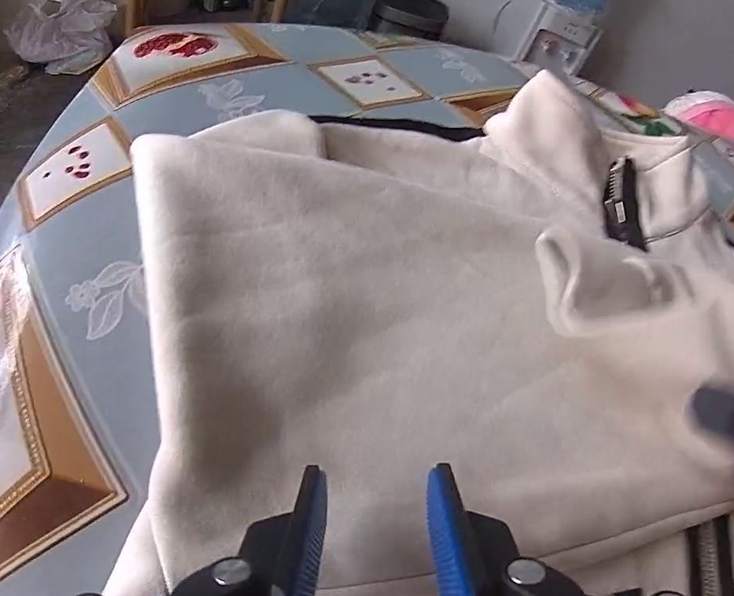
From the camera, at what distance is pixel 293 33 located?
350mm

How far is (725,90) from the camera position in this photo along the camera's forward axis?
5.255 feet

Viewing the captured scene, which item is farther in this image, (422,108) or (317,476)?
(422,108)

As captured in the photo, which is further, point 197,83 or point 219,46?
point 219,46

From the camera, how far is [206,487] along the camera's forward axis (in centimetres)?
11.8

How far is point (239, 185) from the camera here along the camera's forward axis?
0.629 ft

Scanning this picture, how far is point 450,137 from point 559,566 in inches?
9.32

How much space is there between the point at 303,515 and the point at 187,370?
0.068m

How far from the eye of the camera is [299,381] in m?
0.147

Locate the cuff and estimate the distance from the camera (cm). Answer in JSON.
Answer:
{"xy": [591, 277], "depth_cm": 20.0}

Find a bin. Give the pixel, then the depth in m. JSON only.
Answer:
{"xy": [410, 9], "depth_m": 1.285}

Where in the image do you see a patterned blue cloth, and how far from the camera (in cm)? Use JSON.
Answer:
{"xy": [79, 277], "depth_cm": 17.1}

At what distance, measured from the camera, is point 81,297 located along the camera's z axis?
0.166m

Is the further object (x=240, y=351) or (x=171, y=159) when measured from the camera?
(x=171, y=159)

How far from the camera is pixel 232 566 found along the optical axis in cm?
7.3

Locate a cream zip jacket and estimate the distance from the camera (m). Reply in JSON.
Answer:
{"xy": [370, 324], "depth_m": 0.171}

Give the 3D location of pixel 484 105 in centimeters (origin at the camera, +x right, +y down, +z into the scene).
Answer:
(8.9, -15.1, 34.7)

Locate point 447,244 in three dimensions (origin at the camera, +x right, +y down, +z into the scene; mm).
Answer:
(35, -24, 211)

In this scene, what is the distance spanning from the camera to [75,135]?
0.234 meters

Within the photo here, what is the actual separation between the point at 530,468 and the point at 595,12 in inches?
69.45

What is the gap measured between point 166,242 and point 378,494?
0.373 ft
